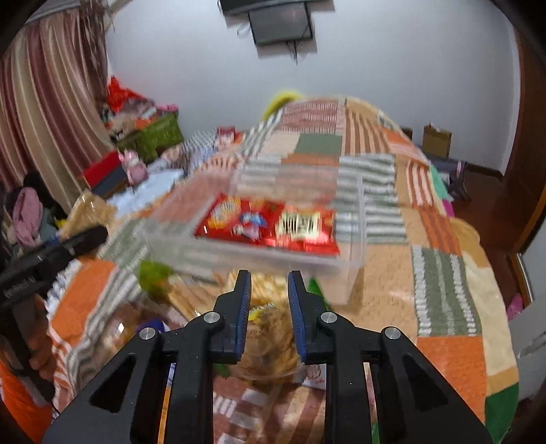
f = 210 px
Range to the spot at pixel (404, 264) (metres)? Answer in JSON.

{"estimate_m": 0.209}

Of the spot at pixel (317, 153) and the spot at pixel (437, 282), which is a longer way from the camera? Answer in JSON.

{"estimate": "spot at pixel (317, 153)"}

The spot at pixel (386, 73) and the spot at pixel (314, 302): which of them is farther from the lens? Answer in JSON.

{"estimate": "spot at pixel (386, 73)"}

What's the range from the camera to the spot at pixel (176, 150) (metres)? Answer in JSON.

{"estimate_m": 1.098}

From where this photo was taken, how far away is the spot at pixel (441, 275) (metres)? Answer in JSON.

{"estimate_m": 0.185}

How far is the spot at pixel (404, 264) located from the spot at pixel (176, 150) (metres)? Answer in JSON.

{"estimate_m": 1.229}

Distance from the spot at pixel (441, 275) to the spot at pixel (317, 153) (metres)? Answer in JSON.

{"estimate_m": 0.353}

